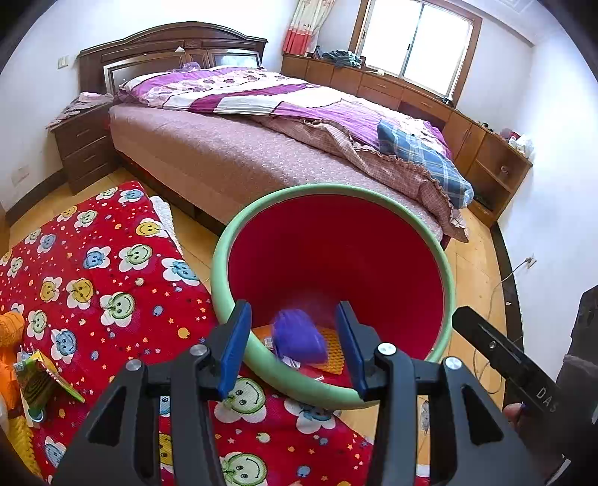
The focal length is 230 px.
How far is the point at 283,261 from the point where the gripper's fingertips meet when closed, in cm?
17.0

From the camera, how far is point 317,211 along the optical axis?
0.284m

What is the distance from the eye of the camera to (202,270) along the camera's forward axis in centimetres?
81.8

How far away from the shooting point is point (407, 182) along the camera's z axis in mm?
527

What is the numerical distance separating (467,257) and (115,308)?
168.1 cm

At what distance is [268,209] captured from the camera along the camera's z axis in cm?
24.7

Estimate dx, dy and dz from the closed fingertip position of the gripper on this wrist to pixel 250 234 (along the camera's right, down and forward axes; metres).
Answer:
(-0.046, -0.048, 0.102)

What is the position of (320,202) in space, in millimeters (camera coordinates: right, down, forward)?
(30, -55, 279)

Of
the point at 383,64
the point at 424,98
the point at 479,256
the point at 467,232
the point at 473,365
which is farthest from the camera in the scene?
the point at 383,64

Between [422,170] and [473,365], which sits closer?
[422,170]

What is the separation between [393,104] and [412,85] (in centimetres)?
51.0

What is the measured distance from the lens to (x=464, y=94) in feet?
5.843

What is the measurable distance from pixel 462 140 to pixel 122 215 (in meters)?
2.810

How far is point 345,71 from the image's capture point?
2166 mm

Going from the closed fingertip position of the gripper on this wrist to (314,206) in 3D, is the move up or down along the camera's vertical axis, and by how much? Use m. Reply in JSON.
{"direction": "up", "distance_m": 0.085}

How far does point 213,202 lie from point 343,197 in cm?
61.6

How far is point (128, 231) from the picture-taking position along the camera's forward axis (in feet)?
0.662

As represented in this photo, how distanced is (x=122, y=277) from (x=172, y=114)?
3.247 feet

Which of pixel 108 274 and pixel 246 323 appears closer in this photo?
pixel 246 323

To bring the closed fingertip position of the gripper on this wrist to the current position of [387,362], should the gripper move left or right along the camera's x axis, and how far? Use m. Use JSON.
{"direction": "right", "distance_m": 0.032}

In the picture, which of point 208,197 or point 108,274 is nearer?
point 108,274

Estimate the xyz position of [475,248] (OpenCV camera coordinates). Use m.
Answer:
(1.330, 0.006, 1.327)

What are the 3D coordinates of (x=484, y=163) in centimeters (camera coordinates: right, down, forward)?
(194.2, -85.7, 164.8)

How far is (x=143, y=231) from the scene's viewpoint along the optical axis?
8.14 inches

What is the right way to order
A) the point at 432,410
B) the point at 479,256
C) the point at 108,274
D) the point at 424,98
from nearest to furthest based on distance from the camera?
1. the point at 432,410
2. the point at 108,274
3. the point at 479,256
4. the point at 424,98

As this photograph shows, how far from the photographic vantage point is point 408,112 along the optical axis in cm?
208.7

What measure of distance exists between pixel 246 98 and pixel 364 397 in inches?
39.33
